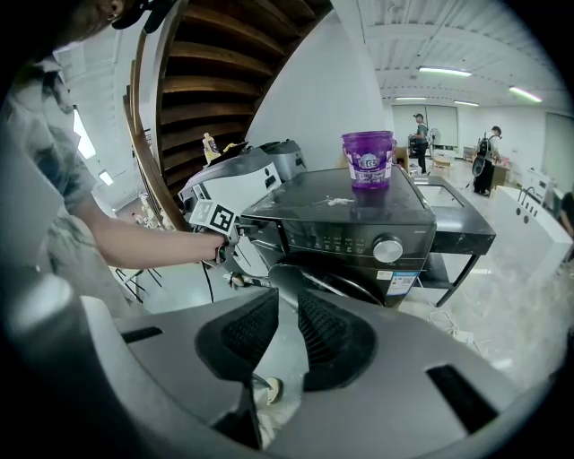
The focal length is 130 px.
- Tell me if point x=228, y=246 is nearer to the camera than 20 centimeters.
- No
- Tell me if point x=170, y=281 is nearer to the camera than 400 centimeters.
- Yes
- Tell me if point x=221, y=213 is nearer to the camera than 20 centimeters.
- No
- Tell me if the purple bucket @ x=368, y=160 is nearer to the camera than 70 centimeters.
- Yes
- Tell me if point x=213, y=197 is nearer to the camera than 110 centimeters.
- Yes
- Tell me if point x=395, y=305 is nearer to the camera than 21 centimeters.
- No
